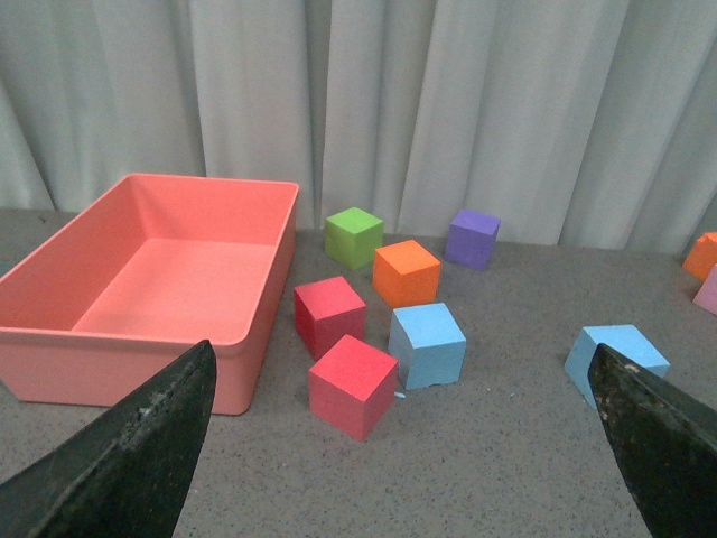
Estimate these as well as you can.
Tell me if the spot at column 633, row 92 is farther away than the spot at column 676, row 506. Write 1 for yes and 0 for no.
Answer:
1
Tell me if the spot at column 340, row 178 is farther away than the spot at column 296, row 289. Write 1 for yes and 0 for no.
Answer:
1
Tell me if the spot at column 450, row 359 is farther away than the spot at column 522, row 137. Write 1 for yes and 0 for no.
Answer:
0
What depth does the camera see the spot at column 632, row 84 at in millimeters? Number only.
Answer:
598
